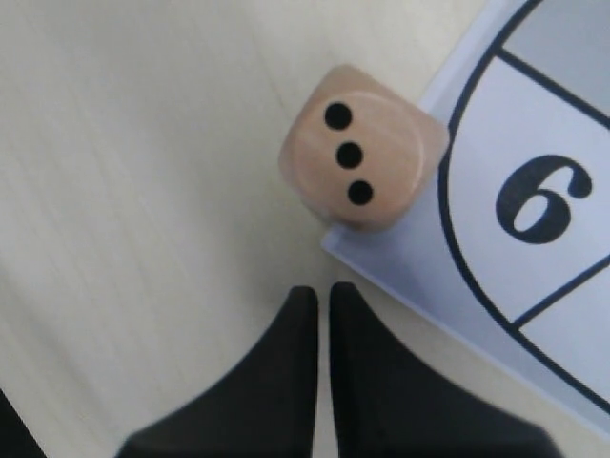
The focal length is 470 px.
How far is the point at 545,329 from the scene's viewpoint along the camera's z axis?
128 millimetres

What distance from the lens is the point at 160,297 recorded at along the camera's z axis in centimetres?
14.2

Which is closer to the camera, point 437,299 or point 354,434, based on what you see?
point 354,434

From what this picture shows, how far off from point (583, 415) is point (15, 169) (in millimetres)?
177

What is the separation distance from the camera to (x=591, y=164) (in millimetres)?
118

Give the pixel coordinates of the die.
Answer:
(364,147)

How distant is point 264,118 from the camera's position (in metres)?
0.13

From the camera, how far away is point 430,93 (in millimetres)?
120

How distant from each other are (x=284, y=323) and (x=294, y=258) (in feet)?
0.14

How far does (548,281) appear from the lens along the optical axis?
0.12 m

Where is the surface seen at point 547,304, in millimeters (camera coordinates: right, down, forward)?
(65, 25, 126)

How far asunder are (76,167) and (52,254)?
29 mm

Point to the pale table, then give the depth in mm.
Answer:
(144, 143), 133 mm

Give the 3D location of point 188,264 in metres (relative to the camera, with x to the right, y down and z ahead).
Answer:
(-0.034, 0.016, 0.139)

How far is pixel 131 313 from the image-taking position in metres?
0.14

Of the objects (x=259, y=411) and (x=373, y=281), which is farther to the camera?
(x=373, y=281)

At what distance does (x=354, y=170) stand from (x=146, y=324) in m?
0.09

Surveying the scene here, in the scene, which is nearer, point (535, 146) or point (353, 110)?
point (353, 110)

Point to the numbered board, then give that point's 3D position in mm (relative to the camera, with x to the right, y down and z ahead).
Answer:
(534, 316), at (62, 28, 127)

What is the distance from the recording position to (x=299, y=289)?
112 millimetres
